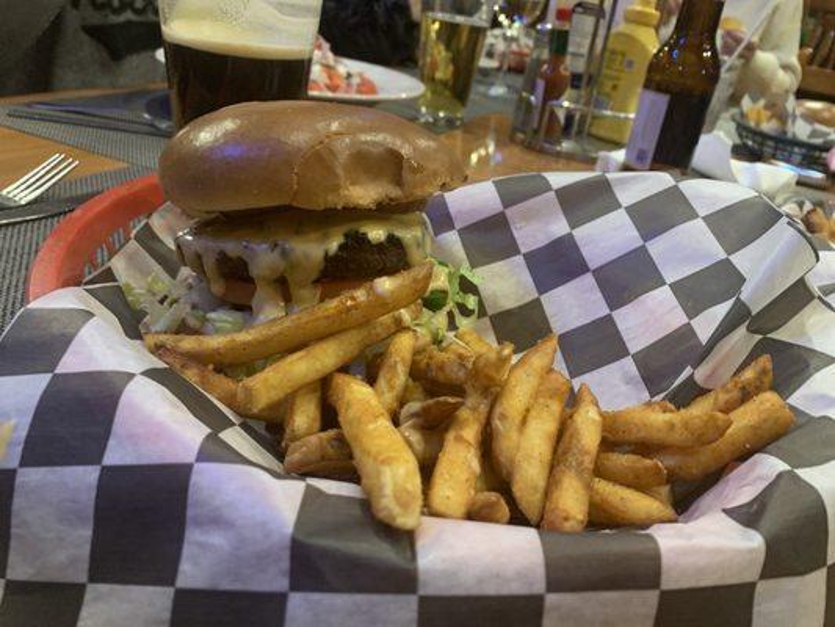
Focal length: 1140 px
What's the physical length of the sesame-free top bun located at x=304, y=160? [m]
It measures roughly 0.110 meters.

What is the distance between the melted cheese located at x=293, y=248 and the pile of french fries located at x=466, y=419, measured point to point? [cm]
I'd say 10.6 centimeters.

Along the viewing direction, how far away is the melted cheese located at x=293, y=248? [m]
Roughly 0.426 meters.

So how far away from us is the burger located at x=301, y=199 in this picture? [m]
I'd estimate 0.419 meters.

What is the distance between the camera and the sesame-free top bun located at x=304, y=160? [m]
Around 0.415 meters.

